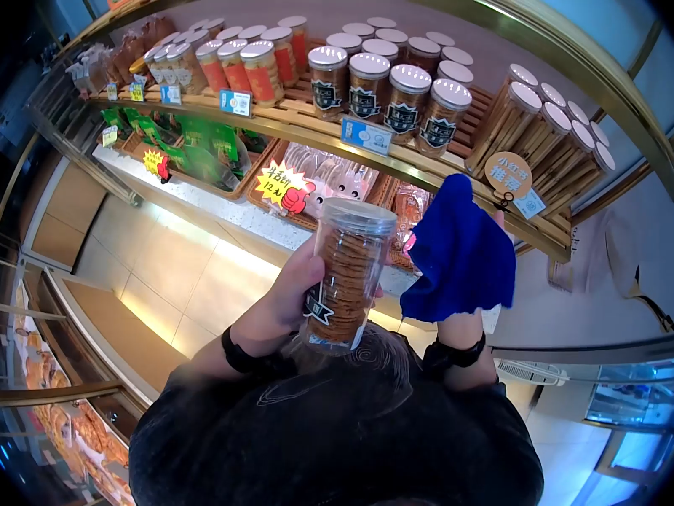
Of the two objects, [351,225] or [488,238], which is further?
[488,238]

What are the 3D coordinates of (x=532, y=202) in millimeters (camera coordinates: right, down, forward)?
(345, -88, 357)

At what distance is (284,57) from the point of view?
41.6cm

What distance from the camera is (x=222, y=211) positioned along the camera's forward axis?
2.742 feet

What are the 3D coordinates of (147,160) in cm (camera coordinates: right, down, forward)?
(-75.2, -36.6, 78.2)

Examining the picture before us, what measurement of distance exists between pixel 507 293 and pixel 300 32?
59.4cm

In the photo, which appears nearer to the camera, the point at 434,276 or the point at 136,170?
the point at 434,276

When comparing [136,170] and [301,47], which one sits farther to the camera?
[136,170]

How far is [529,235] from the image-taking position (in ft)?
1.398

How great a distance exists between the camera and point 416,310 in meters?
0.292

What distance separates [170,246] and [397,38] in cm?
196.2

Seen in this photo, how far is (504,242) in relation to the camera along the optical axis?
0.739 ft

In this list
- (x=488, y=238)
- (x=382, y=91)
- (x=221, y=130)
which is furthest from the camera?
(x=221, y=130)

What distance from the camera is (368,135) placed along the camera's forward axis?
42.1cm

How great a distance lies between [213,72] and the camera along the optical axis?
0.411 meters

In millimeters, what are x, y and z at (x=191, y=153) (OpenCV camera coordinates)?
(-458, -312, 685)

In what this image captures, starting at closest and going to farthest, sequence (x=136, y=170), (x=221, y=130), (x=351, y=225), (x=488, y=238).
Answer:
1. (x=351, y=225)
2. (x=488, y=238)
3. (x=221, y=130)
4. (x=136, y=170)

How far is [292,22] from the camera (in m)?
0.382

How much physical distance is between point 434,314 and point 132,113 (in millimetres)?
1391

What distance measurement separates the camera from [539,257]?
33.19 inches

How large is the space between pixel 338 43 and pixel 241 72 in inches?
8.16

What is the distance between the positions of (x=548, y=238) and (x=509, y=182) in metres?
0.180

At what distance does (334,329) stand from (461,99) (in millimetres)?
365
